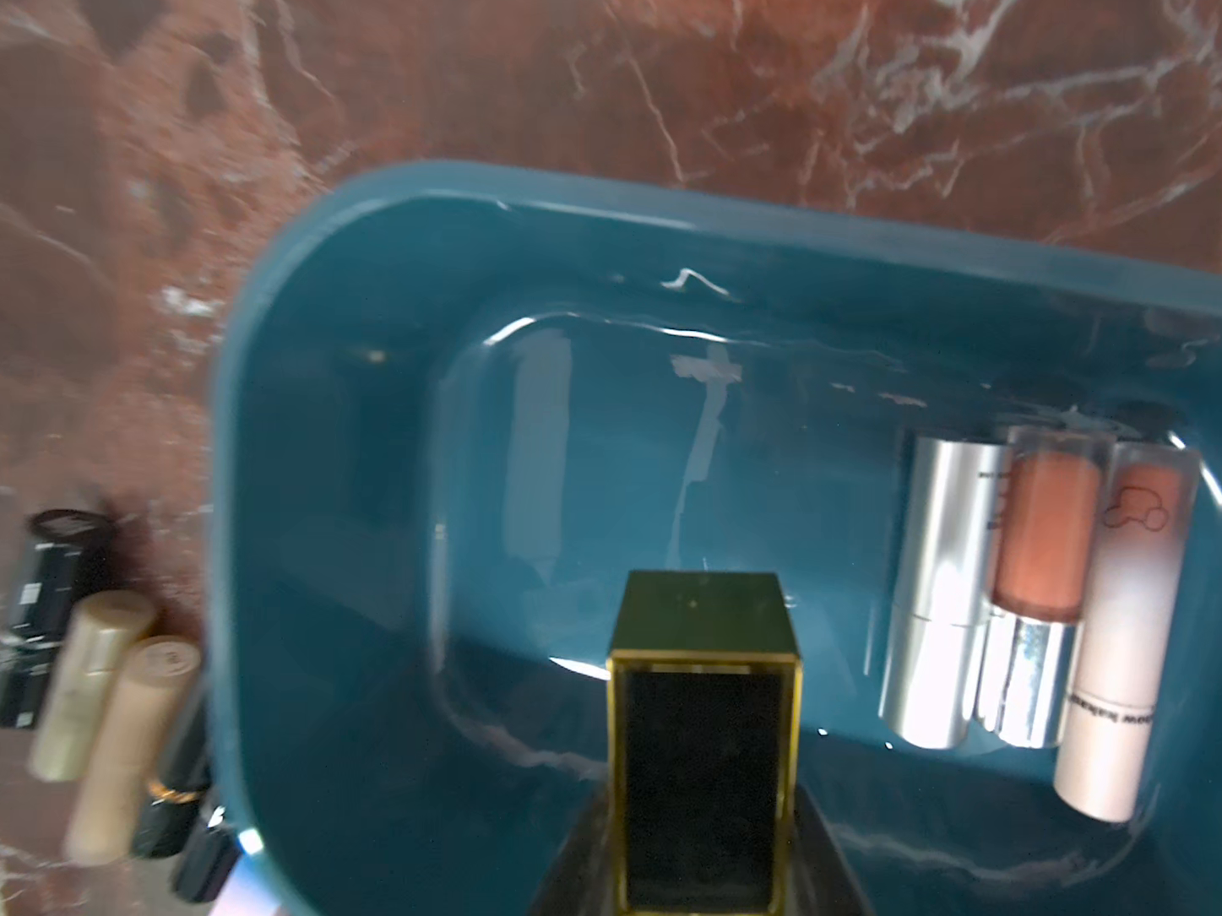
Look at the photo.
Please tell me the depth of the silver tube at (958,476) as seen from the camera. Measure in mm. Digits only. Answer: 137
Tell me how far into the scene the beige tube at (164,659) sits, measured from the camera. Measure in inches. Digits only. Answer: 7.5
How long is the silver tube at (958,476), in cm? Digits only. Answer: 7.4
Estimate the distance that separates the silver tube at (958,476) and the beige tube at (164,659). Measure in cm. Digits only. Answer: 25.4
